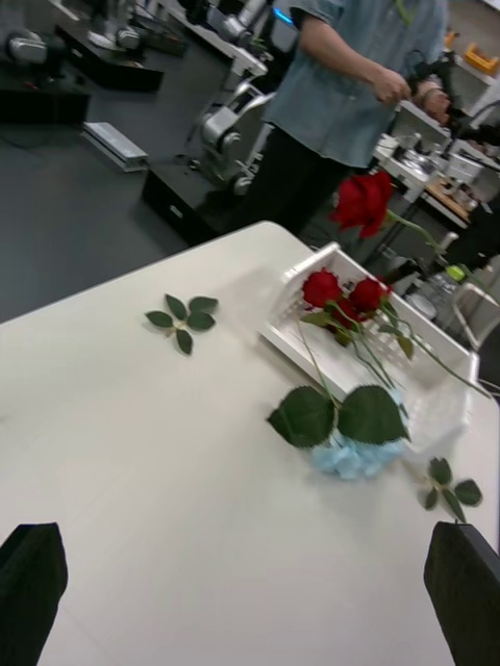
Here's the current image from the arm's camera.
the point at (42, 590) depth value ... 9 centimetres
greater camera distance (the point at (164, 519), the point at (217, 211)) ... the point at (217, 211)
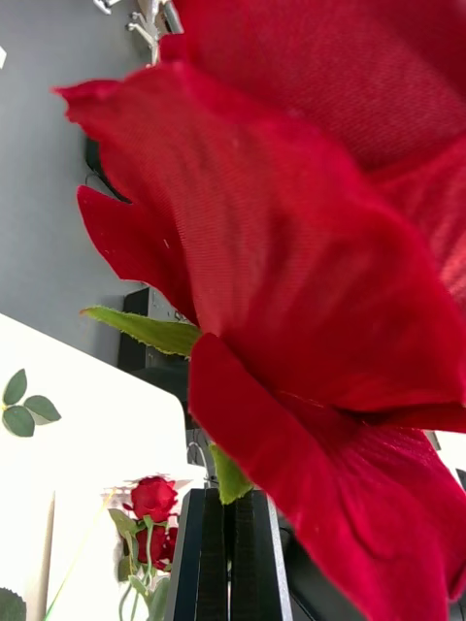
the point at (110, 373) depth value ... 73 centimetres
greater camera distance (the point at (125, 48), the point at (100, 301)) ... the point at (125, 48)
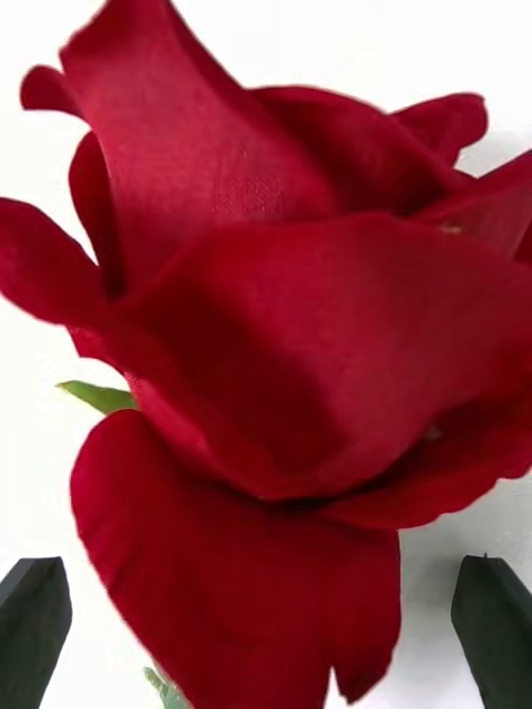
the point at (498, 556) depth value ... 10 centimetres
